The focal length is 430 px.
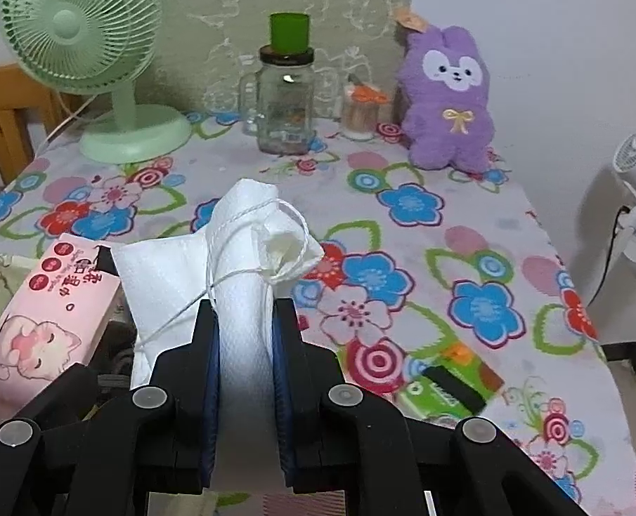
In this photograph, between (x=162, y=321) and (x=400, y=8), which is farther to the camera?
(x=400, y=8)

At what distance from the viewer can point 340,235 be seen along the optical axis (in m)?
0.453

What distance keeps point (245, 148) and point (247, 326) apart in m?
0.512

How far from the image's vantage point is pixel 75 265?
15.3 centimetres

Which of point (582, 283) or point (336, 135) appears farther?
point (582, 283)

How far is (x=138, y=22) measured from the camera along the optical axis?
394 mm

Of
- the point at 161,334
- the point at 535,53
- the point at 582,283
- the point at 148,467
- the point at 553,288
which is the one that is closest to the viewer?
the point at 148,467

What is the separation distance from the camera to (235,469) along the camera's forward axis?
0.363 ft

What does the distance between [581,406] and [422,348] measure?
0.158 m

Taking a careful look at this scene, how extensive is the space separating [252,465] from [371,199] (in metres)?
0.425

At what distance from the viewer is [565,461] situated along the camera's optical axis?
27.0 cm

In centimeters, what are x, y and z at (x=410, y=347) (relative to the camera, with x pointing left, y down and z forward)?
(-7.8, 7.5, 35.1)

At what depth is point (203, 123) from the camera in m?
0.633

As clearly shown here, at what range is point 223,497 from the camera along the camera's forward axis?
0.799ft

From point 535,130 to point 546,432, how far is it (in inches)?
22.63

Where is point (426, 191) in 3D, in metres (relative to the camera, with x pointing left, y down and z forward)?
(-0.139, -0.081, 0.533)

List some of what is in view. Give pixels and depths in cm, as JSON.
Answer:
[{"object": "flowered table", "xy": [493, 227], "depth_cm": 48.6}]

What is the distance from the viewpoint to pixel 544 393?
31.9cm
